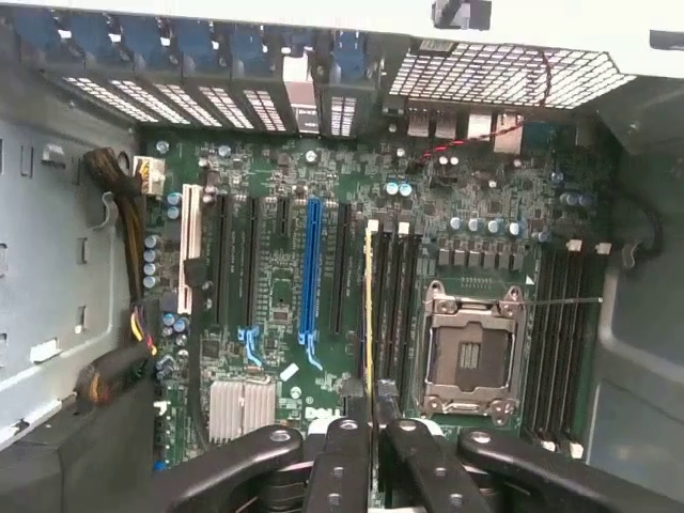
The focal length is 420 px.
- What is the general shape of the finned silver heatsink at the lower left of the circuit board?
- It is roughly square.
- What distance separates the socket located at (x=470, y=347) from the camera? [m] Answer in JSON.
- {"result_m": 0.334}
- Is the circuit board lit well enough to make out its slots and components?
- Yes, the board is lit well enough for its slots and components to be seen.
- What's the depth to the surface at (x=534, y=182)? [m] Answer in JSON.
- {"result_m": 0.326}
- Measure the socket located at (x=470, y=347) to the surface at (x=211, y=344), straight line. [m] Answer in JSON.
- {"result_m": 0.205}
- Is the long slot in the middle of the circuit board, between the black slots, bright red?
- No, that slot is blue.
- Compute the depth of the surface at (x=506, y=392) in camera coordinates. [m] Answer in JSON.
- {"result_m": 0.338}
